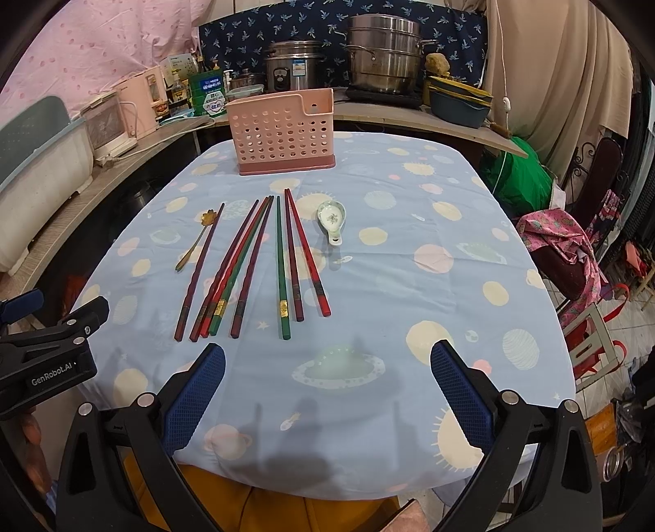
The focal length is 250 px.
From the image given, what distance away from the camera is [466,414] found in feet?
0.24

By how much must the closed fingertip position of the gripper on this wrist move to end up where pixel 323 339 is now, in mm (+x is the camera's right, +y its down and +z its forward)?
(-6, 20, 91)

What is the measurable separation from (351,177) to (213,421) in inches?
15.47

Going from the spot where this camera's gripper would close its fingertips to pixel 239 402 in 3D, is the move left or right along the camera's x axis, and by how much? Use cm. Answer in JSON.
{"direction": "left", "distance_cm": 7.5}

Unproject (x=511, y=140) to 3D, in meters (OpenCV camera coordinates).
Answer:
(0.715, -0.530, 0.697)

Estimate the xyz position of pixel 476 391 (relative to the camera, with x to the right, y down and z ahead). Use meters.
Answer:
(0.051, 0.040, 0.070)

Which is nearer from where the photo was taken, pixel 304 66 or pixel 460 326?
pixel 460 326

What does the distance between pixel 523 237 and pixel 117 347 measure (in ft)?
3.74

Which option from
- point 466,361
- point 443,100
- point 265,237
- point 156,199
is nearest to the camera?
point 466,361

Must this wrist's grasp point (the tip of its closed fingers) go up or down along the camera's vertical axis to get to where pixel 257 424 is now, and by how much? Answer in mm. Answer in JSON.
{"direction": "down", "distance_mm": 81}

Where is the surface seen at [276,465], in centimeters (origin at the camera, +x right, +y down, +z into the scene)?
(-3.9, 14.2, 14.8)

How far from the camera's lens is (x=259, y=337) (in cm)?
22.3

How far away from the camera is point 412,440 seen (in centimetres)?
15.7

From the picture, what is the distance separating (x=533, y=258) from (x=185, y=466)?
1089 millimetres

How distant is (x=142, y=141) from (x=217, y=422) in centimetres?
83.0

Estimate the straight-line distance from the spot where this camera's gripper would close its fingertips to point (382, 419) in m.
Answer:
0.10

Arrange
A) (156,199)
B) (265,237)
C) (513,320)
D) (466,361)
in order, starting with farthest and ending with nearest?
(156,199) > (265,237) > (513,320) > (466,361)

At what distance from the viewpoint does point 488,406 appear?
2.42 inches

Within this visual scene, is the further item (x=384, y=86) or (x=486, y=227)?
(x=384, y=86)

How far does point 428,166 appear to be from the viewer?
0.45m

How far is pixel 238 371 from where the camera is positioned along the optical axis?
0.20 meters

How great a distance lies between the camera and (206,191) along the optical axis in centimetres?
41.1

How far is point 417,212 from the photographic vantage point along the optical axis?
0.34 m

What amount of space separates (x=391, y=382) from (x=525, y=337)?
158mm

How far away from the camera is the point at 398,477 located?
0.453ft

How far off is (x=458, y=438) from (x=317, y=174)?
42.0 cm

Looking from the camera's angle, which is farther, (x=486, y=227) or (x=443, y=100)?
(x=443, y=100)
